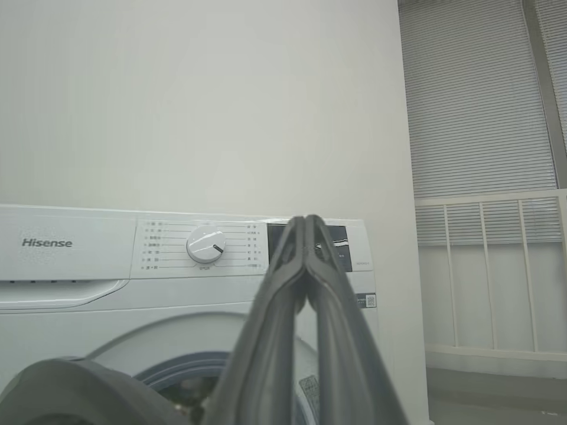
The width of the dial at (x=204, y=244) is 6 cm.
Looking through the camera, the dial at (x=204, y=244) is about 43 cm away.
